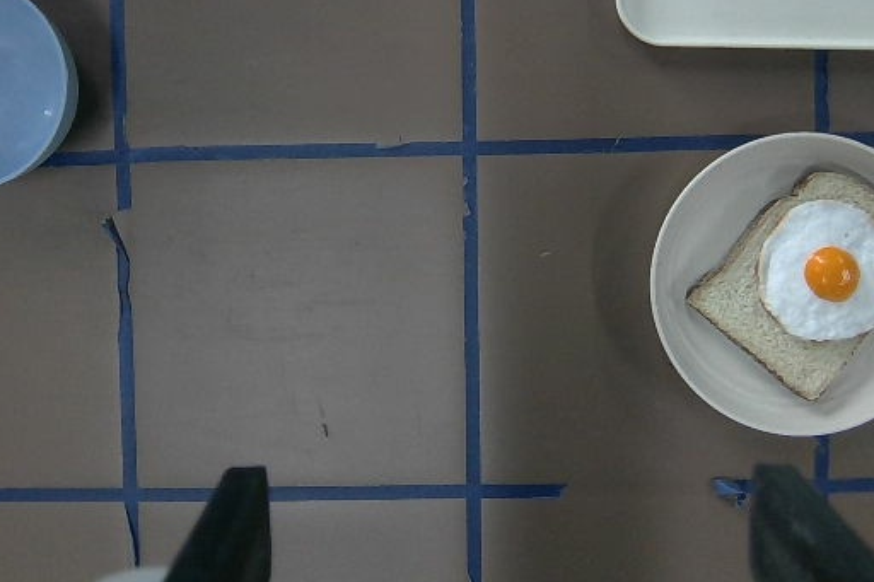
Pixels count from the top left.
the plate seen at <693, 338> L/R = Right.
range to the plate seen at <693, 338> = 53 cm.
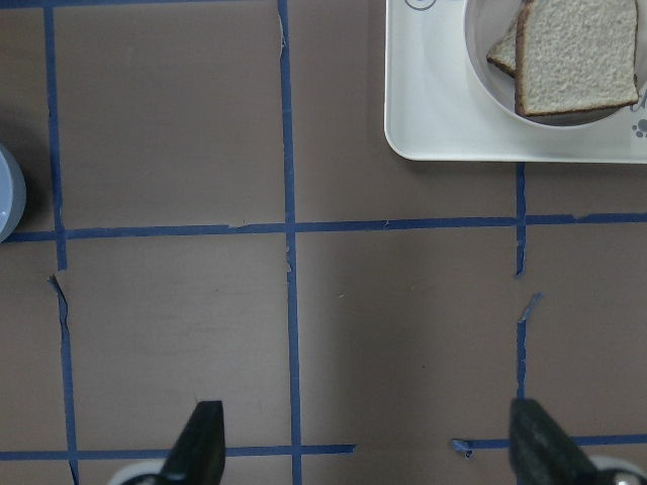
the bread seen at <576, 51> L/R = Right.
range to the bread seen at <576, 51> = 45 cm.
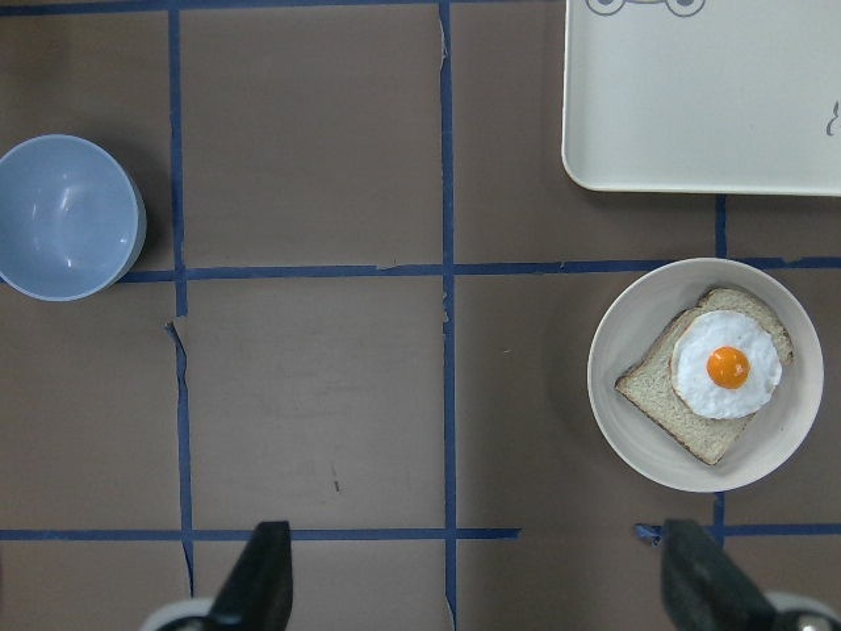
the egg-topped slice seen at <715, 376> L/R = Right.
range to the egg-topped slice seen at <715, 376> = 51 cm.
